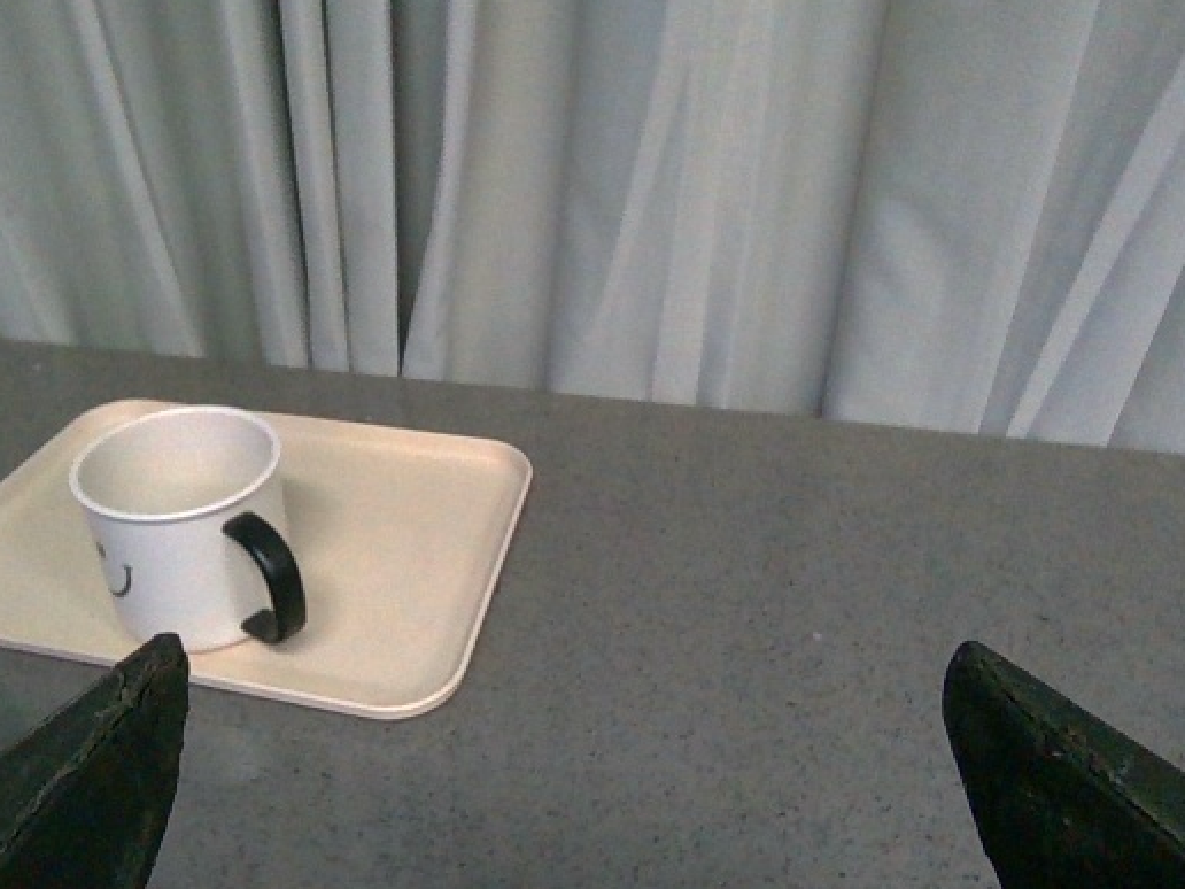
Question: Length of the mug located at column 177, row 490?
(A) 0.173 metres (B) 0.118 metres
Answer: (B) 0.118 metres

